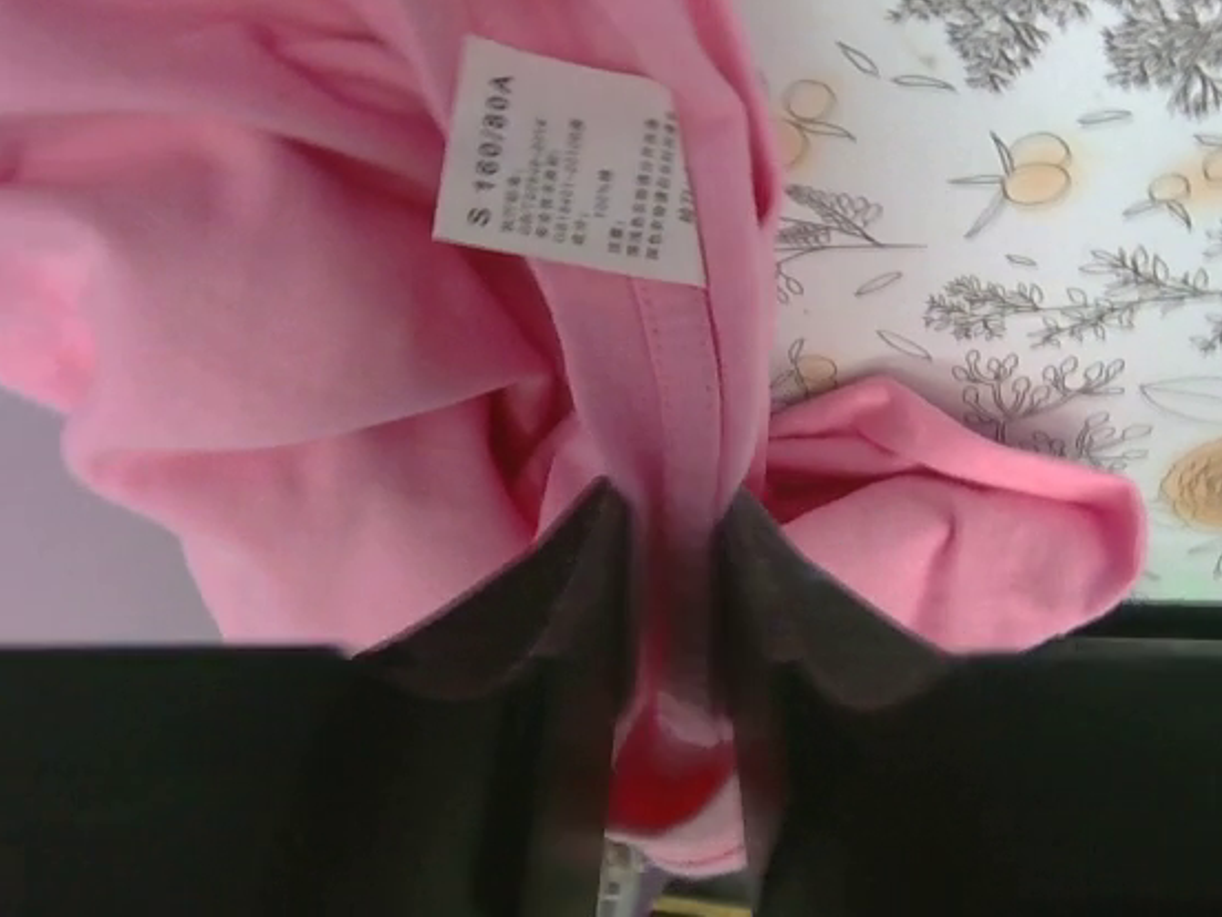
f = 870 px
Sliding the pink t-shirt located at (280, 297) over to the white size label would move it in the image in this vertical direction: up.
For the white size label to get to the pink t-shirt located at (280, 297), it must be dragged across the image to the left.
